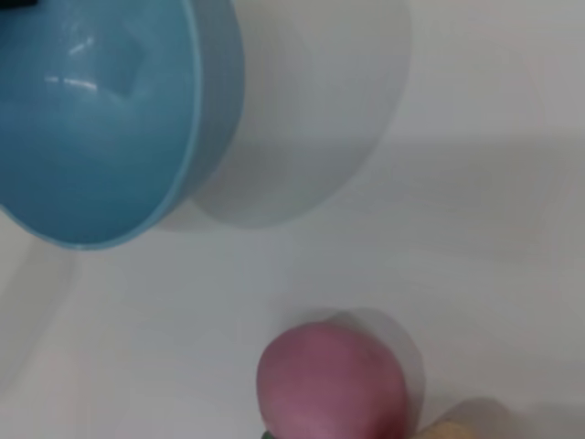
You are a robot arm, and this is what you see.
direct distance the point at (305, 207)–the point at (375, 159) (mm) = 43
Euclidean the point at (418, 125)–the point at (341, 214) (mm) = 57
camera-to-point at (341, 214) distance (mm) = 275
